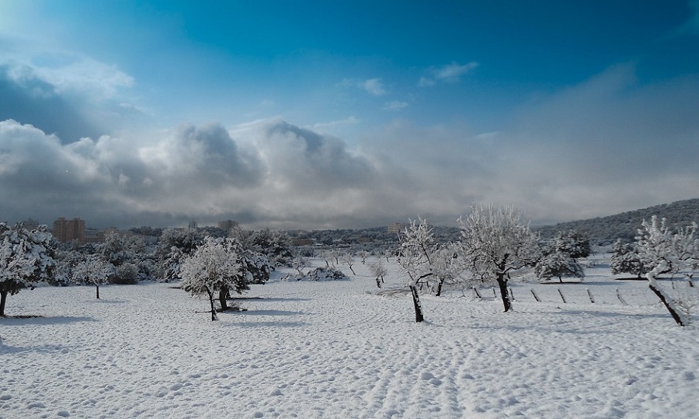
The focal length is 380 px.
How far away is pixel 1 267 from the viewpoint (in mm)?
25000

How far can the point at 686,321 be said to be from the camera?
15773 millimetres

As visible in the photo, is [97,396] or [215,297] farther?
[215,297]

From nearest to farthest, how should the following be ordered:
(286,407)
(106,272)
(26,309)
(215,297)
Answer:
(286,407), (26,309), (215,297), (106,272)

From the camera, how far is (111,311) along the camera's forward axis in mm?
28906

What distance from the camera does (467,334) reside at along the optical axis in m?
15.6

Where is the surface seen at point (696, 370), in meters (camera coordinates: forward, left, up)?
(9.87, -9.05, -4.19)

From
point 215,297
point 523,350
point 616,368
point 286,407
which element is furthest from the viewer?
point 215,297

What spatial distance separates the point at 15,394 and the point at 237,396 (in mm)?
5629

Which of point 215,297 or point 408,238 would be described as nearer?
point 408,238

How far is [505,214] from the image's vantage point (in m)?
22.6

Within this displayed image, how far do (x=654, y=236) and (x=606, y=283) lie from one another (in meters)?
40.8

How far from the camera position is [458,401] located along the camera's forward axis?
8430 millimetres

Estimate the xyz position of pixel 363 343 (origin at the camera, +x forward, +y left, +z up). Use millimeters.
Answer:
(14648, -526, -5175)

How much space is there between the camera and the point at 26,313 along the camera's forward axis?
1091 inches

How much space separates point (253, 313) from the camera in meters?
27.3

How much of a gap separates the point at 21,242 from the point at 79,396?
23.9m

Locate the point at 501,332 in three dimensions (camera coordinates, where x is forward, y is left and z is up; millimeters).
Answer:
(15844, -6361, -5141)

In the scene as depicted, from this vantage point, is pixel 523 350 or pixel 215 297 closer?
pixel 523 350

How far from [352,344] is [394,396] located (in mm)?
5897

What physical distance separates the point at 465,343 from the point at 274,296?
32.9m

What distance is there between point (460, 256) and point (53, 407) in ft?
73.1

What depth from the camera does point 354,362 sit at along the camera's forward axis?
38.7 feet
